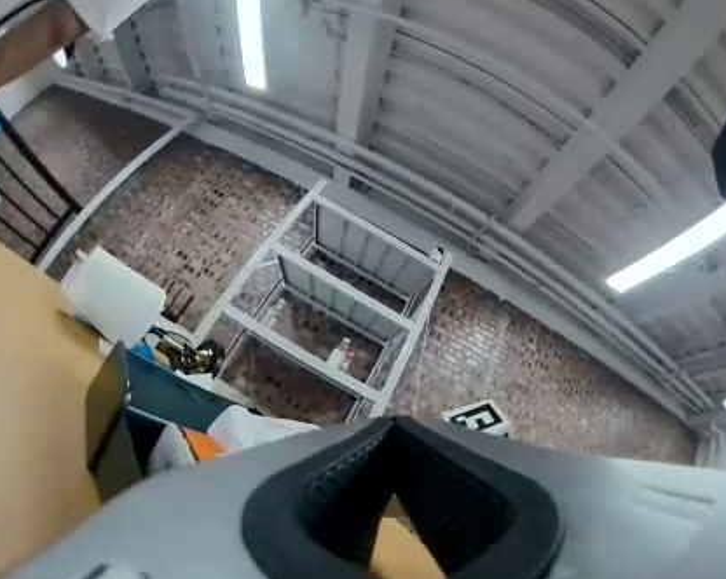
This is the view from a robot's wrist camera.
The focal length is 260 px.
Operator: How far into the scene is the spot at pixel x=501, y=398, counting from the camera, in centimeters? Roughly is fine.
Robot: ~197 cm
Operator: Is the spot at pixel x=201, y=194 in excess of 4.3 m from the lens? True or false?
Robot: False
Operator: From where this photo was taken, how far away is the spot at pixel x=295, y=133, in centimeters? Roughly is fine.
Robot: ~222 cm
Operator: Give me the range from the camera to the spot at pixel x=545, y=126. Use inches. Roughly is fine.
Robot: ~58 in
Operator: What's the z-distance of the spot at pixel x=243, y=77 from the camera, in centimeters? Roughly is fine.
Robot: ~228 cm
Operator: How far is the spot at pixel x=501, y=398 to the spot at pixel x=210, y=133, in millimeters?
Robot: ~4021 mm
